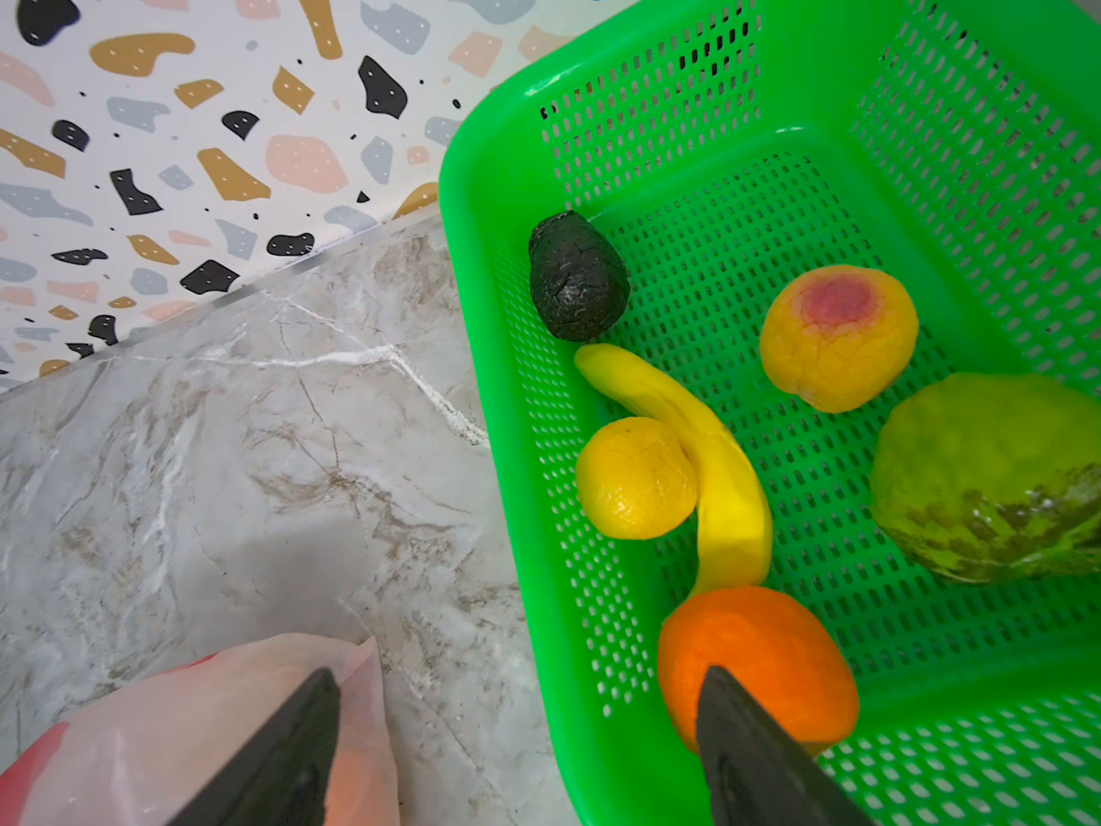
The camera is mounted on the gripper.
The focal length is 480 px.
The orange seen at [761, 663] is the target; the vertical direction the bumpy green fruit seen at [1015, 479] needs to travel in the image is down.
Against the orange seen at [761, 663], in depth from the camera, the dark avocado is farther.
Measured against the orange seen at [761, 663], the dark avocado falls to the left in the image.
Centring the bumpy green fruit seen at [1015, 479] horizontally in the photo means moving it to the left.
